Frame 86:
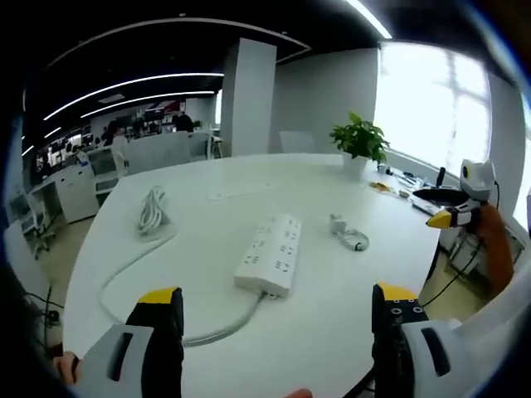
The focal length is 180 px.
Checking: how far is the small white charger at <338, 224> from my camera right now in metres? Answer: 0.408 metres
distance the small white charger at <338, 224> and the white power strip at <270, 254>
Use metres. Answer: 0.202 metres
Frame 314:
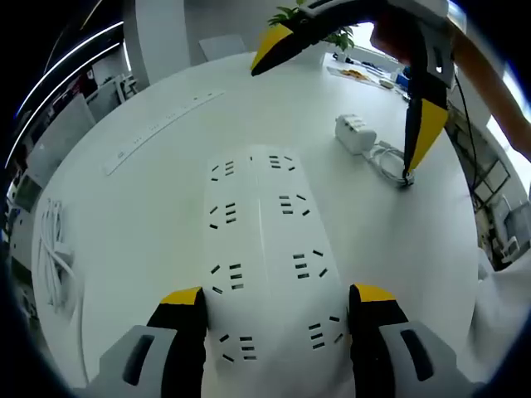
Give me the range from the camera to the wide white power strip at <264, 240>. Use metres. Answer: 0.109 metres
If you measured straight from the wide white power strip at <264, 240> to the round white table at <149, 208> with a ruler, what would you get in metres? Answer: 0.140 metres
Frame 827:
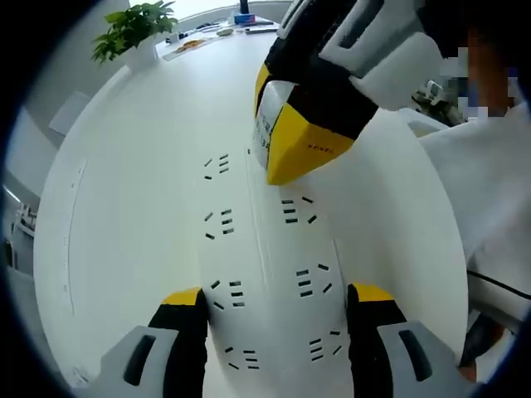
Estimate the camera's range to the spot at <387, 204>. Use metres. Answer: 0.139 metres
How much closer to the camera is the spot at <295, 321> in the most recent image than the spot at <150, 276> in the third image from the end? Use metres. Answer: 0.163 metres
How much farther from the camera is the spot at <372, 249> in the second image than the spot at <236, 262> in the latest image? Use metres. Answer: 0.034 metres
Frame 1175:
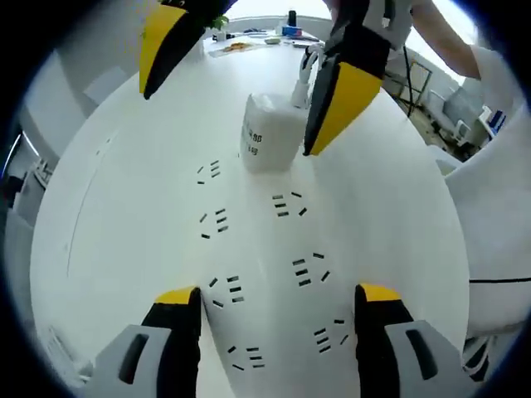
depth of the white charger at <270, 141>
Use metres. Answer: 0.104 metres
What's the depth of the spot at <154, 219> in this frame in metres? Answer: 0.143 metres
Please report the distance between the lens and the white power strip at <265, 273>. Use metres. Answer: 0.102 metres
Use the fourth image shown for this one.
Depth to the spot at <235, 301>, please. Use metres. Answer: 0.097 metres
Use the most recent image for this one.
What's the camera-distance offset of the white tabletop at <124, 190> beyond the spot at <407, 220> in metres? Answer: 0.023 metres
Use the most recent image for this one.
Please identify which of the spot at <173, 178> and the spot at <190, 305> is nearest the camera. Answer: the spot at <190, 305>
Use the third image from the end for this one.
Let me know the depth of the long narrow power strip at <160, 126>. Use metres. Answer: 0.256 metres
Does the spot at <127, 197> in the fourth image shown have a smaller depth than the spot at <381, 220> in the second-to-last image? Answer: no
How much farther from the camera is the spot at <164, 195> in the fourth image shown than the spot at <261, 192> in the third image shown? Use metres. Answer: 0.040 metres
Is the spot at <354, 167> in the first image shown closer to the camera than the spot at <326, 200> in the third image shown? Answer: no
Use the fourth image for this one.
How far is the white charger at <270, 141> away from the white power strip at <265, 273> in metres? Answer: 0.082 metres
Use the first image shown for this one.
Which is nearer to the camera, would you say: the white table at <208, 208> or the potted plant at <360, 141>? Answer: the white table
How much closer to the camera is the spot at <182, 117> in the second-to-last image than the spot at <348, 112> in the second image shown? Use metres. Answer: 0.084 metres
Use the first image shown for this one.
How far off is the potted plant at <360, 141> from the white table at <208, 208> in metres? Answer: 0.810 metres
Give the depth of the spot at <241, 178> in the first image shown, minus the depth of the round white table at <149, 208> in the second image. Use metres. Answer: 0.584 metres
